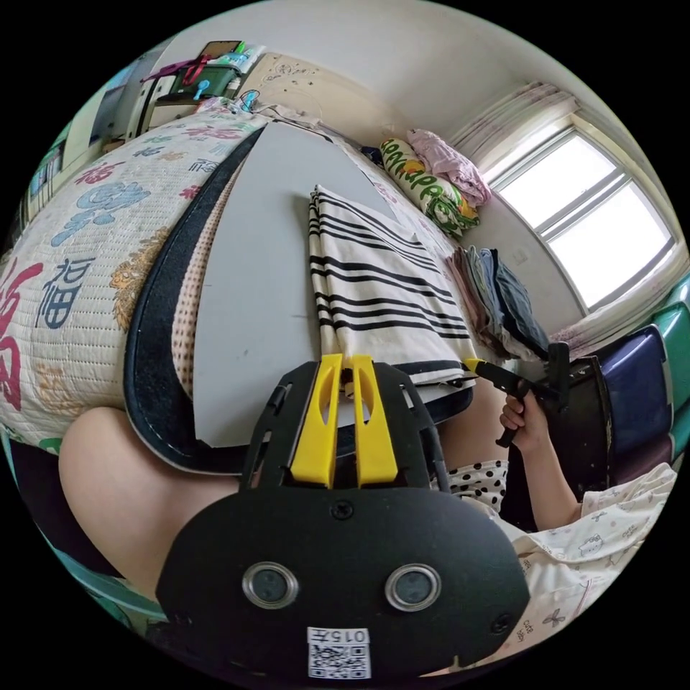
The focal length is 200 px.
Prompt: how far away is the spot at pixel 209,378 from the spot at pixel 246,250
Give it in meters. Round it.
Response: 0.16 m

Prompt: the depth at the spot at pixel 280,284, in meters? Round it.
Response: 0.21 m

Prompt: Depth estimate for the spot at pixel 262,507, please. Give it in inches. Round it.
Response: 2 in

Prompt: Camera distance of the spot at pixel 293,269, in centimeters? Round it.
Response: 23 cm

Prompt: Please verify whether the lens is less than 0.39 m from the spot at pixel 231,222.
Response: yes

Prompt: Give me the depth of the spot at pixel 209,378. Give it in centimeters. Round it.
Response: 14 cm

